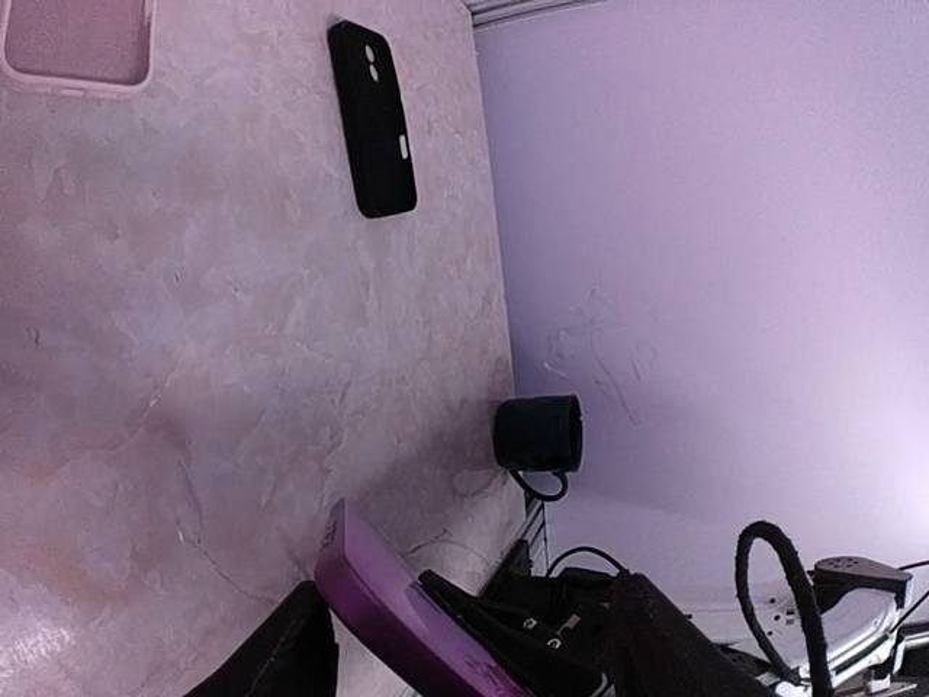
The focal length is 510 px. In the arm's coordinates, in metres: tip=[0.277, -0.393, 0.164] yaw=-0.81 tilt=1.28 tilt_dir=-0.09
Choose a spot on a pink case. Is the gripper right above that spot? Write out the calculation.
Pink case: at (97, 61)
Spot straight below the gripper: (92, 525)
Offset right in the picture: about -0.042 m
Offset up in the picture: about 0.181 m
Picture right, in the arm's axes = (cos(yaw), sin(yaw)) = (cos(-0.81), sin(-0.81)) = (0.689, -0.724)
Picture up, in the arm's axes = (-sin(yaw), cos(yaw)) = (0.724, 0.689)
Move = offset right * picture right + offset up * picture up = -0.042 * (0.689, -0.724) + 0.181 * (0.724, 0.689) = (0.102, 0.155) m
New position = tip + move = (0.277, -0.393) + (0.102, 0.155) = (0.379, -0.238) m
Length of the move = sqrt(0.102^2 + 0.155^2) = 0.186 m
Lined up (within 0.02 m)? 0.186 >= 0.02, so no
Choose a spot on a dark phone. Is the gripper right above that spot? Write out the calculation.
Dark phone: at (363, 61)
Spot straight below the gripper: (92, 525)
Offset right in the picture: about 0.143 m
Offset up in the picture: about 0.321 m
Picture right, in the arm's axes = (cos(yaw), sin(yaw)) = (cos(-0.81), sin(-0.81)) = (0.689, -0.724)
Picture up, in the arm's axes = (-sin(yaw), cos(yaw)) = (0.724, 0.689)
Move = offset right * picture right + offset up * picture up = 0.143 * (0.689, -0.724) + 0.321 * (0.724, 0.689) = (0.331, 0.118) m
New position = tip + move = (0.277, -0.393) + (0.331, 0.118) = (0.608, -0.275) m
Length of the move = sqrt(0.331^2 + 0.118^2) = 0.351 m
Lined up (within 0.02 m)? 0.351 >= 0.02, so no
